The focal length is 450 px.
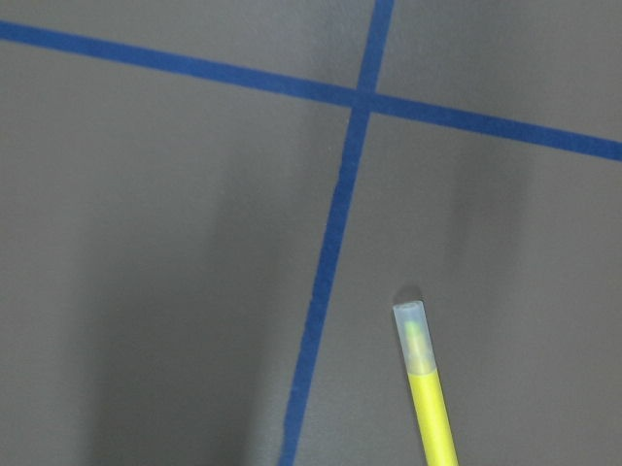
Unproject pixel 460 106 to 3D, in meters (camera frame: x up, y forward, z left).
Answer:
(0.066, 0.238, -0.079)

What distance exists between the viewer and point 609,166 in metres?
0.24

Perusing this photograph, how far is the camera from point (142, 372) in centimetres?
24.7

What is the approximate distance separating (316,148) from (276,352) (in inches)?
4.47

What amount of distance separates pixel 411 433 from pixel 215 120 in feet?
0.66

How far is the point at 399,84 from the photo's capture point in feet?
0.78

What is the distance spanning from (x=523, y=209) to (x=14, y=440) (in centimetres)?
30.9

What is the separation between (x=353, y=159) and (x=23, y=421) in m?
0.23

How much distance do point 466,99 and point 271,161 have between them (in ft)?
0.36

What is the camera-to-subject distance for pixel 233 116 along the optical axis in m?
0.24

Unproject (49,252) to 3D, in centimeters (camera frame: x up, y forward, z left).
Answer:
(-1.2, 24.4, 14.3)

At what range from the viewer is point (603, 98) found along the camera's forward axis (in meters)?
0.24

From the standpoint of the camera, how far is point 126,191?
24.2 cm

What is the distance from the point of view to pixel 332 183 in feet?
0.79

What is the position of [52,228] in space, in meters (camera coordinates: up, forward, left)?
(0.001, 0.243, 0.140)

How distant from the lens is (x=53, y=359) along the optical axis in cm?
24.7

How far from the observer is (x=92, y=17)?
0.781 ft

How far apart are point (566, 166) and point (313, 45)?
149 millimetres
